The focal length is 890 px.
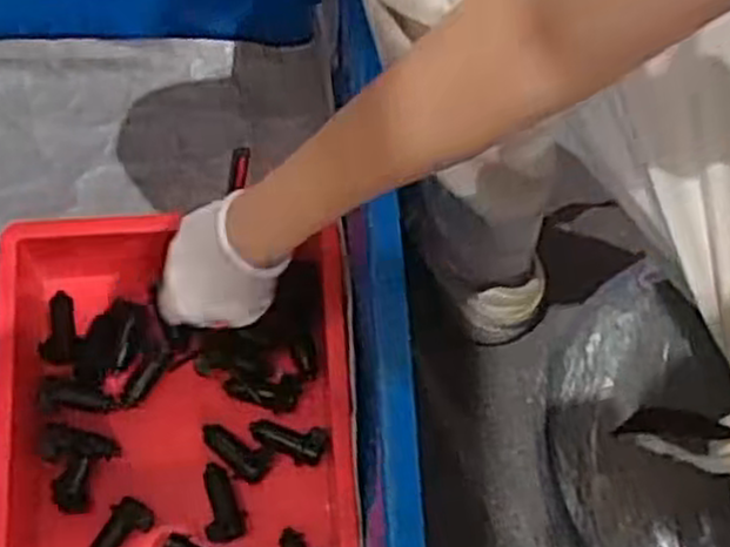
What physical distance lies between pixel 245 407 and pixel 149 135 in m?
0.272

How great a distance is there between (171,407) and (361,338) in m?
0.185

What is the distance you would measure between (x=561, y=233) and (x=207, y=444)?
14.58 inches

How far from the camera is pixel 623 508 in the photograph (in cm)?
57.6

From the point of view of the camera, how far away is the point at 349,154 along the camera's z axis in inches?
19.22

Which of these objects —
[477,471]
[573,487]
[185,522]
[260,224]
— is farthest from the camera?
[477,471]

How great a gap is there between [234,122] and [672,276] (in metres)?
0.409

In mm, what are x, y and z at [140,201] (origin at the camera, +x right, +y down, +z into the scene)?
(-207, -65, 812)

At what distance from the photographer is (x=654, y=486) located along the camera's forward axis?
574 millimetres

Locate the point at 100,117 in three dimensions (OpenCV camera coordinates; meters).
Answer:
(-0.250, -0.145, 0.836)

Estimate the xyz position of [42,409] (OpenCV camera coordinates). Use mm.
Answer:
(-262, 110, 699)

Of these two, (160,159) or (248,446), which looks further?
(160,159)

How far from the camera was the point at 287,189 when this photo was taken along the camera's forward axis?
1.671ft

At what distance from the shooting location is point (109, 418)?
0.711 m

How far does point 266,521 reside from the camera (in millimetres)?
689

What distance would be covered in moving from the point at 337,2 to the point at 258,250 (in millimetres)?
282

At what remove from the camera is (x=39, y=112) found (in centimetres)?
83.7

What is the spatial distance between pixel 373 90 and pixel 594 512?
1.018ft

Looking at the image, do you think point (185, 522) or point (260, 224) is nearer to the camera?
point (260, 224)

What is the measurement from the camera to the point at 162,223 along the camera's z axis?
0.702 metres

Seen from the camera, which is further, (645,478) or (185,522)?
(185,522)

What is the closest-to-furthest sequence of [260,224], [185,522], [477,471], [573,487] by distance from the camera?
[260,224] < [573,487] < [185,522] < [477,471]

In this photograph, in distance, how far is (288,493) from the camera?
0.697 meters
